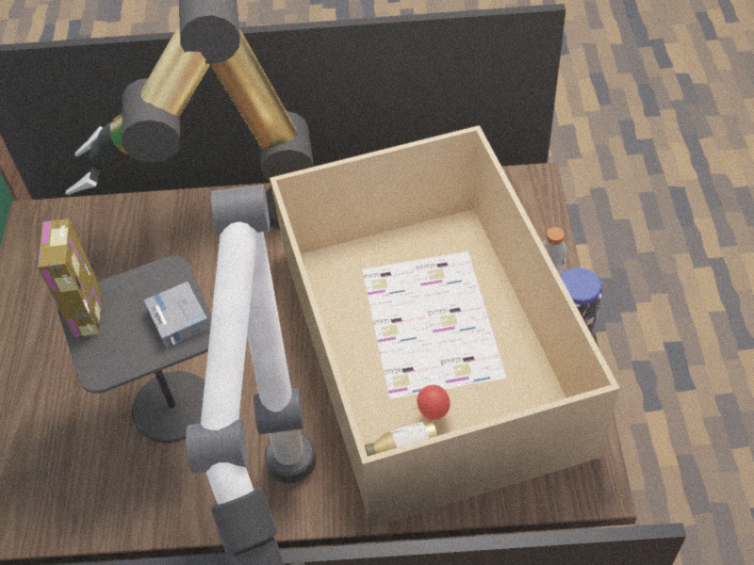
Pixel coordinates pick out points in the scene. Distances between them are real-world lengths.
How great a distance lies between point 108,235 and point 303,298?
510mm

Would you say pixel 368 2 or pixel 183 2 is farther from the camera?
pixel 368 2

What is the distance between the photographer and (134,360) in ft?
4.89

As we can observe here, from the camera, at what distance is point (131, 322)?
5.034 ft

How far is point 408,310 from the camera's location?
184.7 centimetres

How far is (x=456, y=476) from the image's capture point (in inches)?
60.50

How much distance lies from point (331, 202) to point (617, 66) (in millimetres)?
1944

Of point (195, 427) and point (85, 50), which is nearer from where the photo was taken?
point (195, 427)

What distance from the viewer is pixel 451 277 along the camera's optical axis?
188.9 cm

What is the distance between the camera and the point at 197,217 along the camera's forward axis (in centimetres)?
202.1

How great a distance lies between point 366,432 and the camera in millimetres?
1692

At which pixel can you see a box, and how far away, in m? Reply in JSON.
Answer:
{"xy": [70, 277], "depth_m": 1.411}

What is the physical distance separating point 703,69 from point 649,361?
1256 mm

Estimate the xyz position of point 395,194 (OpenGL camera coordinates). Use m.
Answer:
(0.035, 0.169, -1.893)

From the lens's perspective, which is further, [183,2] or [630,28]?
[630,28]

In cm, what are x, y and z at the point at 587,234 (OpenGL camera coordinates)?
(63.9, 14.4, -299.2)

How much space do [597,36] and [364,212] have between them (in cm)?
199.4

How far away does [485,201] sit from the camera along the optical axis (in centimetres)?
188.9
